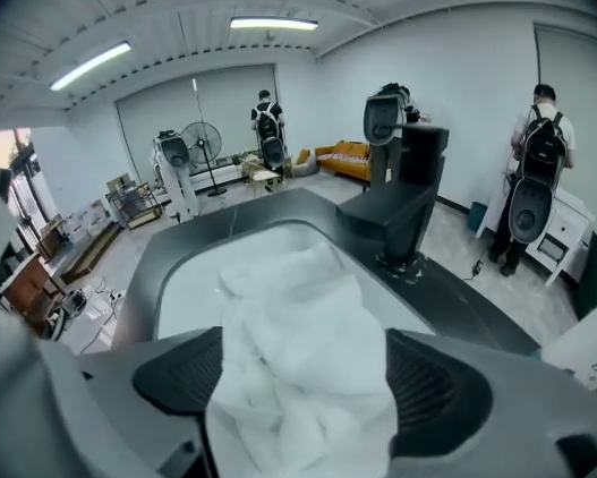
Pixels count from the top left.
**Question:** Work out how much farther the spot at (171,221) lies from the camera than the spot at (266,245) does. Reply in plain English.
**Answer:** The offset in depth of the spot at (171,221) relative to the spot at (266,245) is 2.11 metres.

**Question:** quick q: the spot at (207,208) farther from cam than the spot at (333,240)? (Y/N)
**Answer:** Y.

**Question:** Which is farther out, the spot at (347,109) or the spot at (196,128)? Reply in plain English.
**Answer:** Given the spot at (347,109) and the spot at (196,128), the farther one from the lens is the spot at (347,109).

**Question:** What is the depth value of the spot at (380,252)? Reply in plain English.
**Answer:** The spot at (380,252) sits 0.25 metres from the camera.

**Question:** In three-dimensional space, how far apart are the spot at (347,109) and the spot at (196,128)? Reply in plain English.
**Answer:** In the real scene, the spot at (347,109) and the spot at (196,128) are separated by 2.97 metres, point to point.

**Question:** What's the distance between the spot at (333,240) and the spot at (171,221)? Reply in plain English.
**Answer:** Measured point to point, the spot at (333,240) and the spot at (171,221) are 3.08 metres apart.

**Question:** Using depth, how far is the spot at (380,252) from the spot at (266,245)? Reply in plain English.
**Answer:** The distance from the spot at (380,252) to the spot at (266,245) is 0.22 metres.

